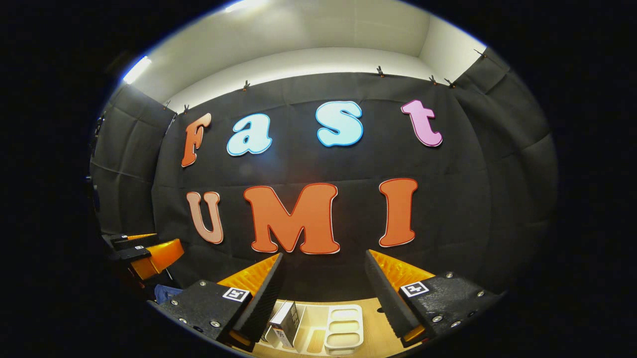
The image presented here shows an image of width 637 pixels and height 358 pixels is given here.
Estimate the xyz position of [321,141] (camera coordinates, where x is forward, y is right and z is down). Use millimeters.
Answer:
(510, 5, -157)

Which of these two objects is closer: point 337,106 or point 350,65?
point 337,106

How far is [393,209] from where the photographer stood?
47.2 cm

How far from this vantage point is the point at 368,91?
517mm

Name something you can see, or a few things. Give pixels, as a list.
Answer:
- pale rack (343, 325)

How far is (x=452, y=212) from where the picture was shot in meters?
0.446

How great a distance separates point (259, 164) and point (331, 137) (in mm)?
279

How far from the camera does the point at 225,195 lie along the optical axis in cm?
55.5

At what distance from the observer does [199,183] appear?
573 millimetres

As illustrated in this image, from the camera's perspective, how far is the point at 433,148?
1.517 ft

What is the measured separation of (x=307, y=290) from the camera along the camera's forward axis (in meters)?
0.532

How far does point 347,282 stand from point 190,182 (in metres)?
0.863

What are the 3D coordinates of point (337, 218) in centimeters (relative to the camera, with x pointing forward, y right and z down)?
(49.6, 5.6, 12.7)

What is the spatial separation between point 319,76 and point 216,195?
0.730 meters

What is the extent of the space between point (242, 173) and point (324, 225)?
370 mm

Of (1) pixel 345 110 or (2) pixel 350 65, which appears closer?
(1) pixel 345 110

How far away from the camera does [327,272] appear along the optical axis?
520 millimetres
